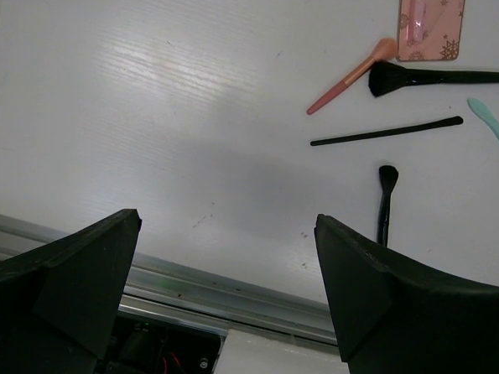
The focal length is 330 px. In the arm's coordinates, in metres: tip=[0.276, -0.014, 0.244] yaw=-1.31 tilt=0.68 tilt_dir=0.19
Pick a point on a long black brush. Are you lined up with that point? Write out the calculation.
Long black brush: at (387, 76)
Going straight down, the gripper lands at: (223, 155)
Offset right in the picture: about 0.180 m
Offset up in the picture: about 0.086 m
Picture right, in the arm's axes = (cos(yaw), sin(yaw)) = (cos(-1.31), sin(-1.31)) = (0.258, -0.966)
Picture up, in the arm's axes = (-sin(yaw), cos(yaw)) = (0.966, 0.258)
Move = offset right * picture right + offset up * picture up = 0.180 * (0.258, -0.966) + 0.086 * (0.966, 0.258) = (0.130, -0.152) m
Goal = tip + move = (0.276, -0.014) + (0.130, -0.152) = (0.406, -0.166) m
Distance to move = sqrt(0.130^2 + (-0.152)^2) = 0.200 m
Lined up (within 0.02 m)? 0.200 >= 0.02, so no
